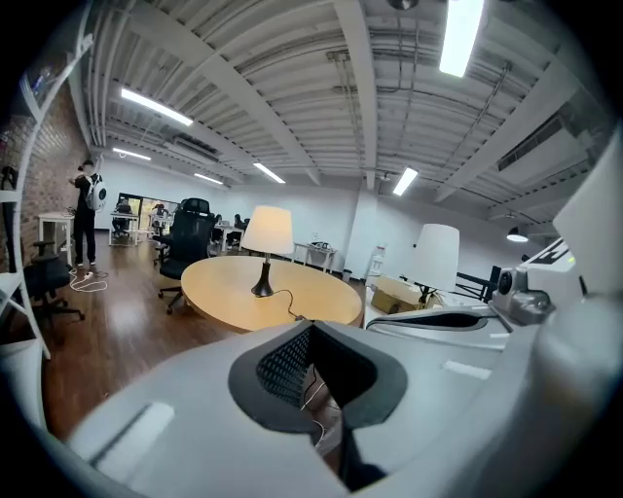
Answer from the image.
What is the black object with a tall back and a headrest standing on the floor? It is an office chair.
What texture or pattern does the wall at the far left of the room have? The wall has a brick pattern.
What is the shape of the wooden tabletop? Round
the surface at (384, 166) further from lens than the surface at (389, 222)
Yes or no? No.
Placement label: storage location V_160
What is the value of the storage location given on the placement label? V_160
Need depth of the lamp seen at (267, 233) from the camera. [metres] 0.51 m.
